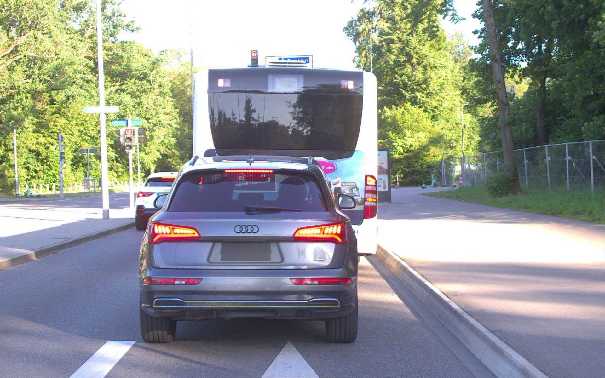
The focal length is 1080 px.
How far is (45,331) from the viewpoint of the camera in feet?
33.4

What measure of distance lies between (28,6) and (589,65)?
144 feet

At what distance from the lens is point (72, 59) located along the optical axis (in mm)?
72907

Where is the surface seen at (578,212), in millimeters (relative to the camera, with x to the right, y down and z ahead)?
(6813, 659, 26433)

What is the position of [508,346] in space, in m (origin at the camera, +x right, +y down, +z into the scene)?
(1.62, 1.24, 8.40)

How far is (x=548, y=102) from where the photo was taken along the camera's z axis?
177 ft

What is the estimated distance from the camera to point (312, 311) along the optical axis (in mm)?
8607

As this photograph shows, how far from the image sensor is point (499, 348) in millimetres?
8328

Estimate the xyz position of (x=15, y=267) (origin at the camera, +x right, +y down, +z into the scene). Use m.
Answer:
(-4.45, 1.28, 16.90)

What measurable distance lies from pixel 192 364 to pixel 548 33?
41.7 metres

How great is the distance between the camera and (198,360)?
870cm

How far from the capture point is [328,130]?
1442 cm

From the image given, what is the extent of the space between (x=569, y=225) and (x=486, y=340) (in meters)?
14.8

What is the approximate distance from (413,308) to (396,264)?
5222 mm

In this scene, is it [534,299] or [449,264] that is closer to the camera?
[534,299]

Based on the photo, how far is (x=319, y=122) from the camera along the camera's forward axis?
1446 cm

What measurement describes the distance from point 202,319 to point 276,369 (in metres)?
1.28

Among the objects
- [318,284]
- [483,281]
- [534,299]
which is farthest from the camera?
[483,281]

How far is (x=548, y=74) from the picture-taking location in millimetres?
48293

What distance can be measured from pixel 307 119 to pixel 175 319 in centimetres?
582

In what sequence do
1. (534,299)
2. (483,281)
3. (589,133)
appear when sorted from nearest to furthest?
(534,299) < (483,281) < (589,133)

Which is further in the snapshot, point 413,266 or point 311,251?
point 413,266
